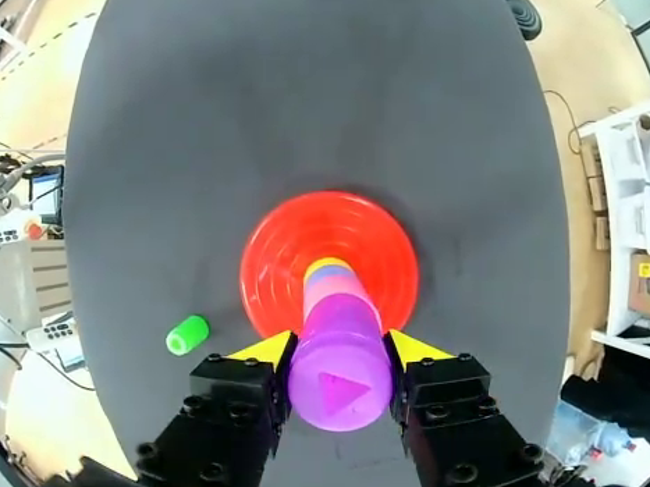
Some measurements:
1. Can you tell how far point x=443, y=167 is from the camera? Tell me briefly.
Roughly 28.6 centimetres.
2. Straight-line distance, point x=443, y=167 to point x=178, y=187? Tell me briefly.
About 28.3 centimetres, straight-line.
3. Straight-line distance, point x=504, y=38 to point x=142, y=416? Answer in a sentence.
They're about 72.2 centimetres apart.
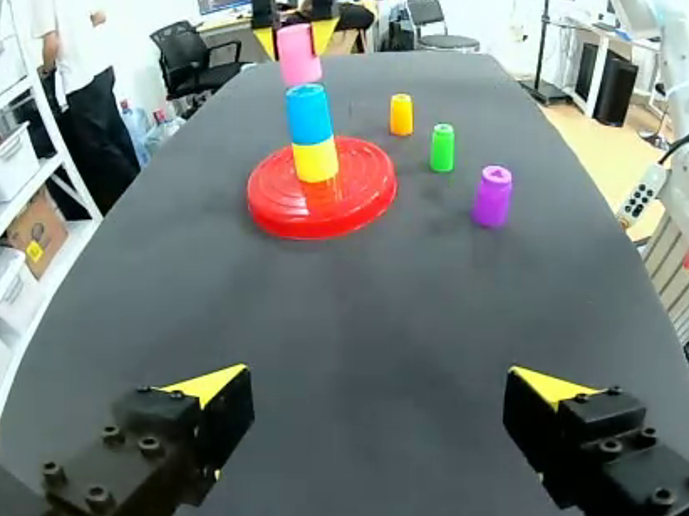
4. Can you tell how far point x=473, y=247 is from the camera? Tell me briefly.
Roughly 32.1 centimetres.
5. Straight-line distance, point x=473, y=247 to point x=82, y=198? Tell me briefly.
About 181.8 centimetres, straight-line.
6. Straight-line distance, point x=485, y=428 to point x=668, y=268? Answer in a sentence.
They're about 50.8 centimetres apart.
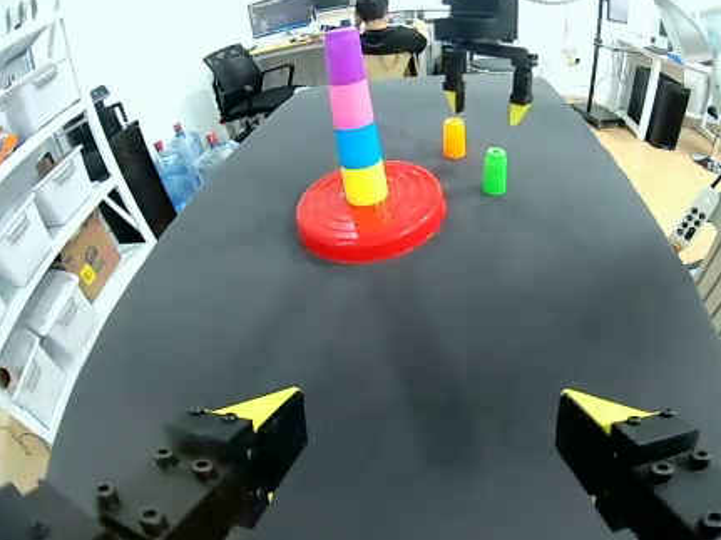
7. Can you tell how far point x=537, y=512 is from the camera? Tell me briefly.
Roughly 16.0 centimetres.
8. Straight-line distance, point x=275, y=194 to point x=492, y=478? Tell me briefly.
About 43.8 centimetres, straight-line.
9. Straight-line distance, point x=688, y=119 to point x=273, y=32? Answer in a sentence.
They're about 413.3 centimetres apart.
